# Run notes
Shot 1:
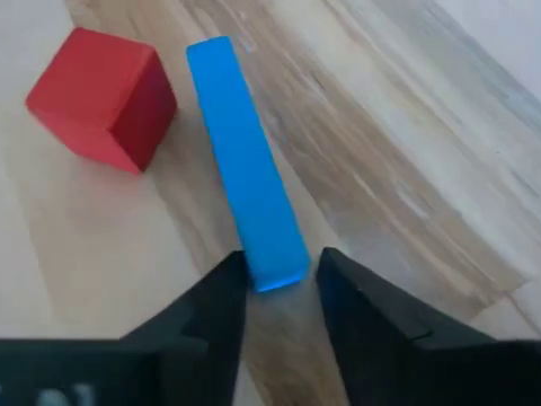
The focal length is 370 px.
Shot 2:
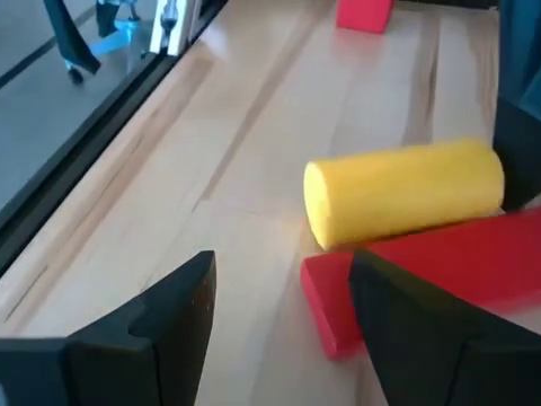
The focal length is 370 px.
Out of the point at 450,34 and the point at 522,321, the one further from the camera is the point at 450,34.
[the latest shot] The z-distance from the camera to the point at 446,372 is 0.066 m.
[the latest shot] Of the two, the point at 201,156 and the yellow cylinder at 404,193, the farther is the point at 201,156.
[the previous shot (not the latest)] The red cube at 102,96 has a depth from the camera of 0.088 m.
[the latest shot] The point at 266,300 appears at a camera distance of 0.120 m.
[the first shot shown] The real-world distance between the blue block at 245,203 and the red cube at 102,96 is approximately 0.045 m.
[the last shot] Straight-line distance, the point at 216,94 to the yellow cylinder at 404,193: 0.113 m.
